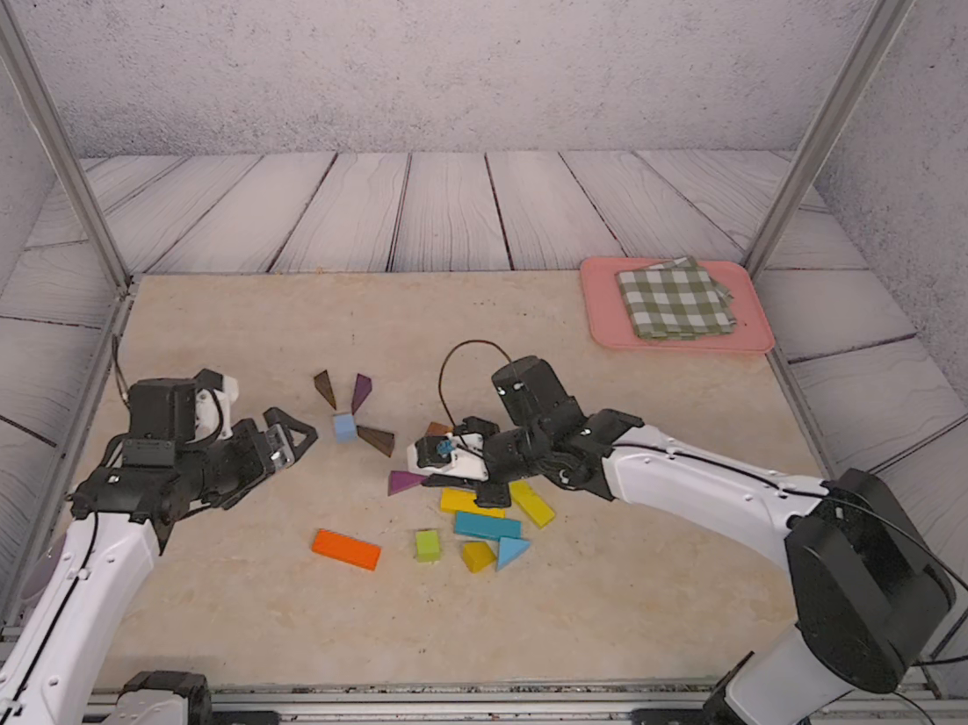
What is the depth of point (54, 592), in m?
0.483
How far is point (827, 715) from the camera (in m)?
0.772
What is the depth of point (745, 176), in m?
1.114
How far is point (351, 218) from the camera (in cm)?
117.6
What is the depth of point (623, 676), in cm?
79.9
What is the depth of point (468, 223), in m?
1.193
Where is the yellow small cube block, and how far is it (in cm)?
(478, 556), 87.4 cm
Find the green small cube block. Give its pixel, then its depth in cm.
(428, 544), 88.0 cm
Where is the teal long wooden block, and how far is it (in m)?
(472, 525), 0.919 m
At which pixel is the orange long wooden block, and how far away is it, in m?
(327, 544), 0.915 m
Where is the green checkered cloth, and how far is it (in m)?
(672, 298), 1.180 m
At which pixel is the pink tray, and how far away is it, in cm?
(604, 299), 119.9 cm
